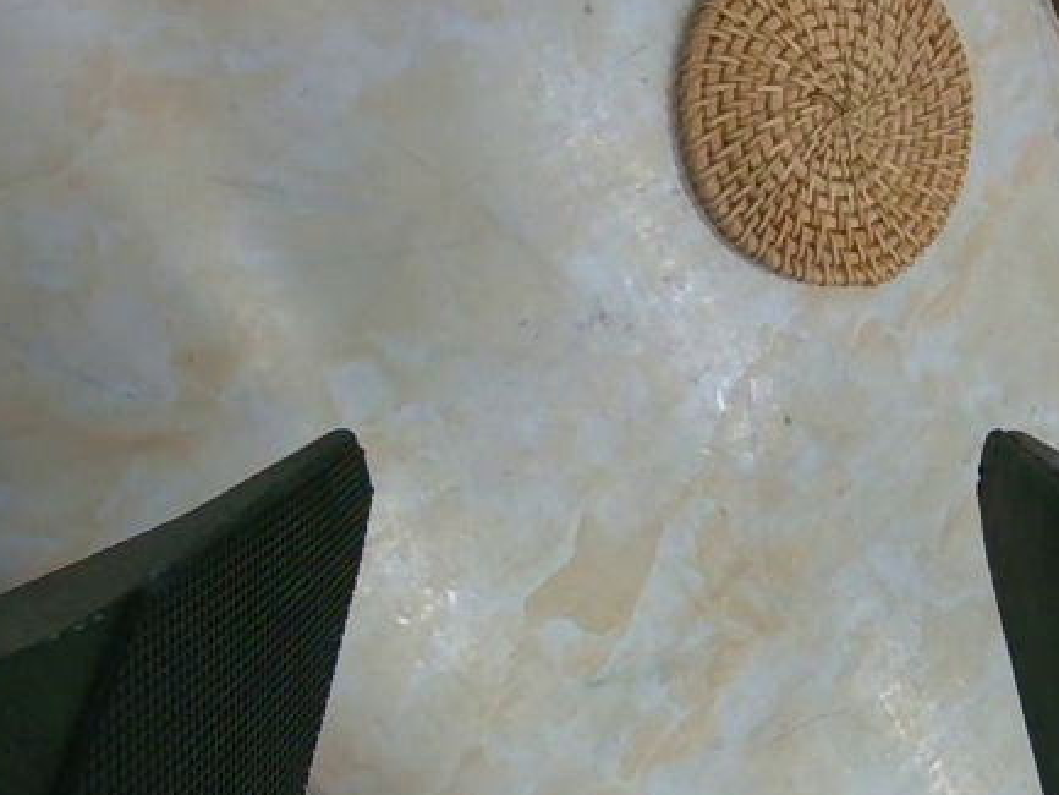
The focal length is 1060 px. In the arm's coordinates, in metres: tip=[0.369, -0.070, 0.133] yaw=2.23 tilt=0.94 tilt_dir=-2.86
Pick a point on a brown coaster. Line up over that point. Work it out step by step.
Brown coaster: pixel (825, 79)
Going straight down, the gripper lands at: (458, 393)
Gap right in the picture ≈ 0.101 m
Gap up in the picture ≈ 0.083 m
Picture right, in the arm's axes = (cos(yaw), sin(yaw)) = (cos(2.23), sin(2.23)) = (-0.612, 0.790)
Picture up, in the arm's axes = (-sin(yaw), cos(yaw)) = (-0.790, -0.612)
Move = gap right × picture right + gap up × picture up = 0.101 × (-0.612, 0.790) + 0.083 × (-0.790, -0.612) = (-0.127, 0.029) m
Target = tip + move = (0.369, -0.070) + (-0.127, 0.029) = (0.242, -0.041) m
Distance to move = √((-0.127)² + 0.029²) = 0.130 m
Already lined up (within 0.02 m)? 0.130 ≥ 0.02, so no
